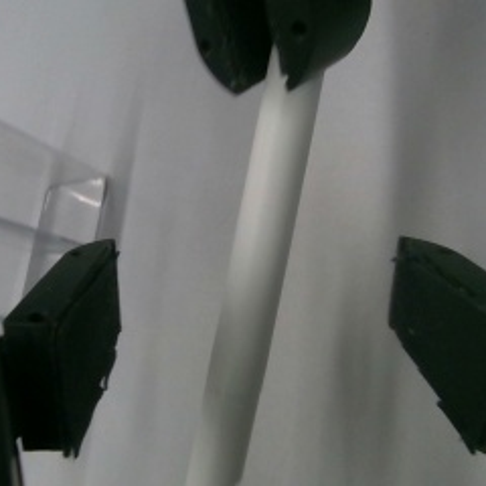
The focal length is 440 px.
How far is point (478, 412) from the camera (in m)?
0.068
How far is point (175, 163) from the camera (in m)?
0.214
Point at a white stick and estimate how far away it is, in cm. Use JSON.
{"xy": [290, 106], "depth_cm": 9.3}
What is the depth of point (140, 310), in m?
0.202
